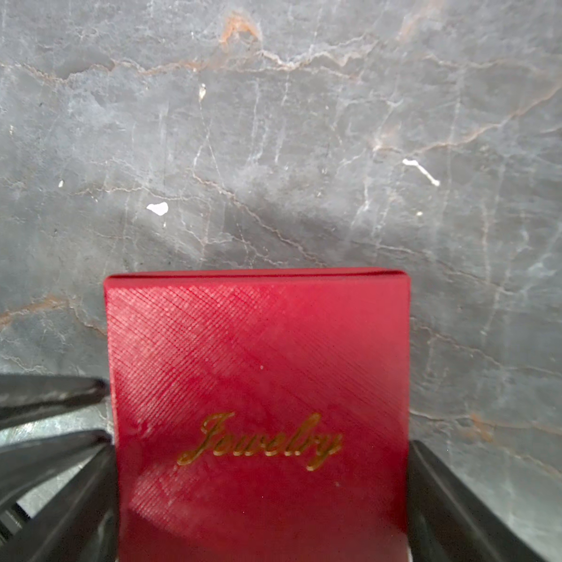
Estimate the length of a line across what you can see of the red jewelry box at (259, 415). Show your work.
Actual size ≈ 8.0 cm
Endpoints: (114, 415), (408, 415)
Size in the image = 408 - 114 = 294 px
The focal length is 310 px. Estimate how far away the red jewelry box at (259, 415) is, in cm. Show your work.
Distance from the camera = focal length × actual size / size in the image = 310 × 8.0 / 294 = 8.4 cm
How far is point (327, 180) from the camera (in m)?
0.129
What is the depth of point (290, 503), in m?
0.086
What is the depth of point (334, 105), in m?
0.128
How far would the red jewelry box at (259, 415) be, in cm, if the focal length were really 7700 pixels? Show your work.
Distance from the camera = focal length × actual size / size in the image = 7700 × 8.0 / 294 = 209.5 cm
